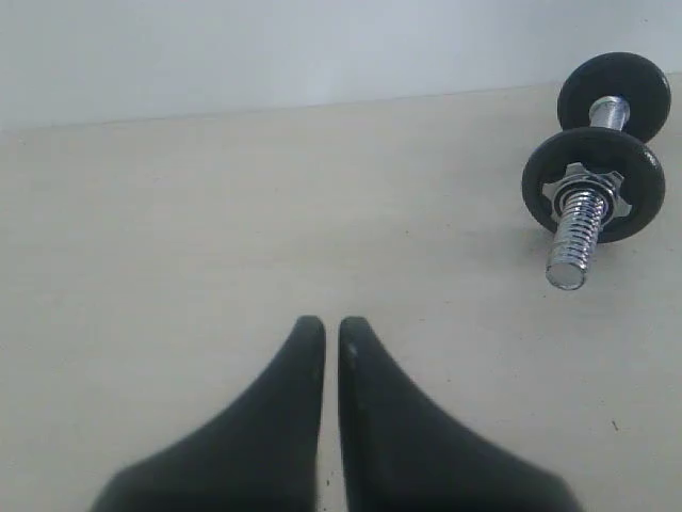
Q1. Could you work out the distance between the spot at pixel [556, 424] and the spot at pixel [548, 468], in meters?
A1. 0.027 meters.

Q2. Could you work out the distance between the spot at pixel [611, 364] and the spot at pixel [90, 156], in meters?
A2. 0.591 meters.

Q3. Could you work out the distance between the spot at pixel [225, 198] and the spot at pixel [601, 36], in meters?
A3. 0.484 meters.

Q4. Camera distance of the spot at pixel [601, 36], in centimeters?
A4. 63.2 centimeters.

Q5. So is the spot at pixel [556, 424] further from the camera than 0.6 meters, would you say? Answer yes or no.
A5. No.

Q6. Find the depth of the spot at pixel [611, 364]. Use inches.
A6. 12.3 inches.

